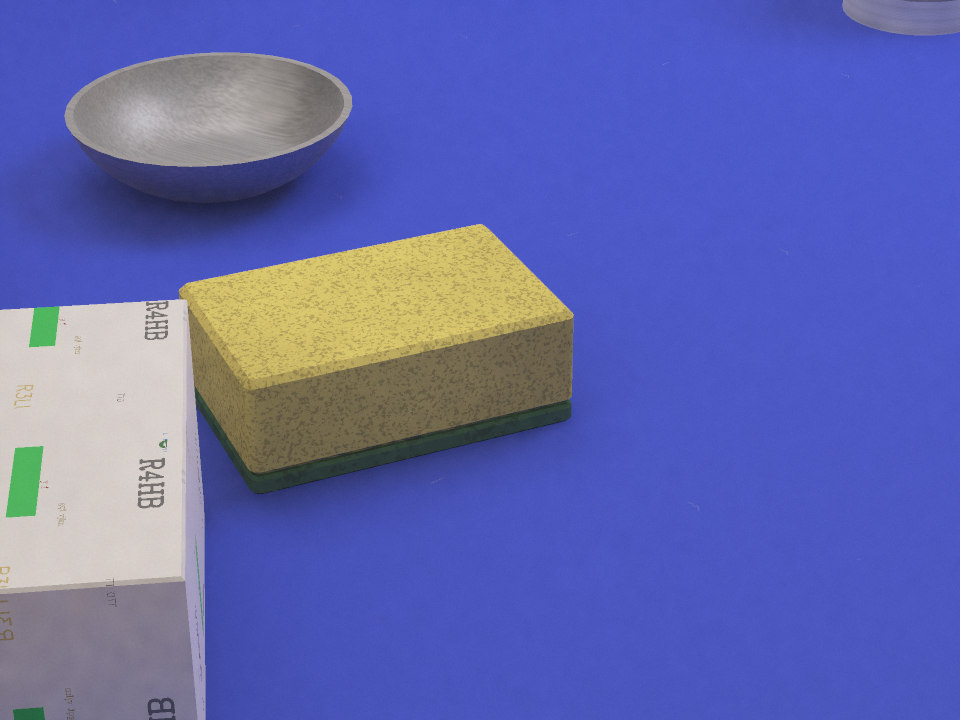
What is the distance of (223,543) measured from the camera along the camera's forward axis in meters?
0.580

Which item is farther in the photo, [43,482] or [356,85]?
[356,85]

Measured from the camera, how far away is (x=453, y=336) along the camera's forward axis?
23.78 inches

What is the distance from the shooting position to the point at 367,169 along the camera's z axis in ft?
2.587

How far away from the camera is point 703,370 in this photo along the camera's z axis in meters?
0.660

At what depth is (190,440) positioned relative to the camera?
52.7 centimetres

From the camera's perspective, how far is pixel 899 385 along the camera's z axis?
65.2cm

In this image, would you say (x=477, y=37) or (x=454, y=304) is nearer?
(x=454, y=304)

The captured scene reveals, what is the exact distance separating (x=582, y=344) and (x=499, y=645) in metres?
0.157

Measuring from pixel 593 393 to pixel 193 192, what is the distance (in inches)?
6.96

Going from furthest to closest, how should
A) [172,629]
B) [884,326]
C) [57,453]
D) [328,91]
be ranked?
[328,91]
[884,326]
[57,453]
[172,629]

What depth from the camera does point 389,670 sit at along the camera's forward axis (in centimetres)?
53.2

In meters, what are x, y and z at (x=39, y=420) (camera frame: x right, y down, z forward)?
(-0.106, 0.014, 0.508)

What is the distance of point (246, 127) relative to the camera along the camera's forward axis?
0.807 m

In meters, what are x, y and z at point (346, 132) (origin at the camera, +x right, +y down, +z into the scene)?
(-0.051, -0.088, 0.818)

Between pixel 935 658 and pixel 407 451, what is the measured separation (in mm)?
165

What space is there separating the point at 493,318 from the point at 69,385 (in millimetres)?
140

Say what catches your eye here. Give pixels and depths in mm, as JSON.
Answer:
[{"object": "sponge", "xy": [376, 356], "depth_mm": 596}]
